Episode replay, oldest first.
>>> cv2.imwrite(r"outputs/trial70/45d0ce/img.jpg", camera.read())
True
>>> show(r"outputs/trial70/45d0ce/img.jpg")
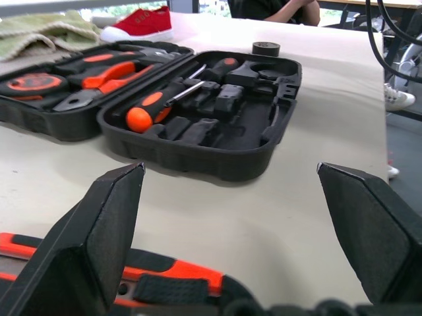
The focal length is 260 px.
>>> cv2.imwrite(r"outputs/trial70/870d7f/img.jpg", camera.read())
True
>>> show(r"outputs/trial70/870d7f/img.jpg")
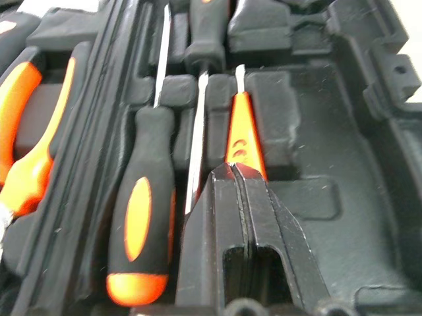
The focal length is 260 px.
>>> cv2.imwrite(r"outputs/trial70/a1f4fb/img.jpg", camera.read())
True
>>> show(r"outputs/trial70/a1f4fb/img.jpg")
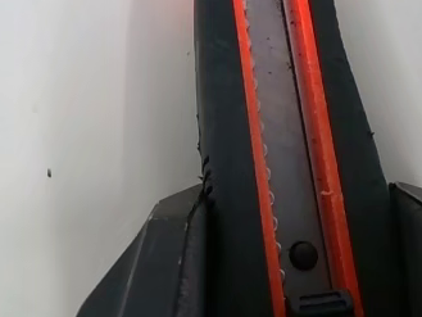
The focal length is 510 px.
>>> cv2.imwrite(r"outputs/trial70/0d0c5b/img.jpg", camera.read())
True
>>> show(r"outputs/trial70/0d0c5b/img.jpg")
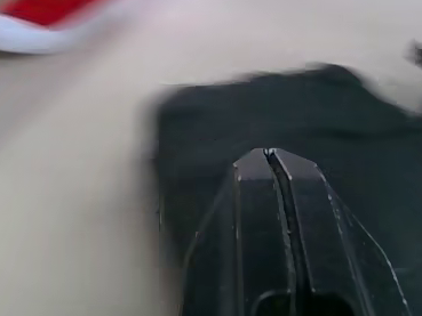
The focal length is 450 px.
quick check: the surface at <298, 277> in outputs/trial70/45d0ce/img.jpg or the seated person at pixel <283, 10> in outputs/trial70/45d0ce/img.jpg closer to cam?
the surface at <298, 277> in outputs/trial70/45d0ce/img.jpg
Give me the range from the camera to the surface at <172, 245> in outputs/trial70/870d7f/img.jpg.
4.0 inches
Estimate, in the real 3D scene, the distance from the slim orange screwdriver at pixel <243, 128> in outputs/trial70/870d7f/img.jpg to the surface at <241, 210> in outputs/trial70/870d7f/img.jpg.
1.7 inches
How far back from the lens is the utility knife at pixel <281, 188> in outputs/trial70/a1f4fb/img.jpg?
3.6 inches
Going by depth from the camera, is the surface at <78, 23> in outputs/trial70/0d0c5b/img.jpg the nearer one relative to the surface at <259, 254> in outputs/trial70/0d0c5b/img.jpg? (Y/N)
N
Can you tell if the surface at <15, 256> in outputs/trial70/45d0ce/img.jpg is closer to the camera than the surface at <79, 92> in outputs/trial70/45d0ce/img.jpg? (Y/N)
Y
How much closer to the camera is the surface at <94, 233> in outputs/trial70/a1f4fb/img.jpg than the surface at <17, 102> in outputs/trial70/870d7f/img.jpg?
1.7 inches
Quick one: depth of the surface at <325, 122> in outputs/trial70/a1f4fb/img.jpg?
3.6 inches
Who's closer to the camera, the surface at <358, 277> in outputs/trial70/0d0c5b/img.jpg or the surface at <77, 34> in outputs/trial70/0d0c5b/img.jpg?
the surface at <358, 277> in outputs/trial70/0d0c5b/img.jpg
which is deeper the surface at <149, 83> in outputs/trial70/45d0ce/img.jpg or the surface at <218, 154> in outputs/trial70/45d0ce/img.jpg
the surface at <149, 83> in outputs/trial70/45d0ce/img.jpg
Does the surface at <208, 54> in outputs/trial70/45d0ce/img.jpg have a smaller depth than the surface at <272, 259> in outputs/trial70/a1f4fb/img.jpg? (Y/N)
N
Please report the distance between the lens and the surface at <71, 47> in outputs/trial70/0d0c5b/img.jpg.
14.7 inches
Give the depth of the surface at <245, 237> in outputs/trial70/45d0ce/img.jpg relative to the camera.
5.5 inches
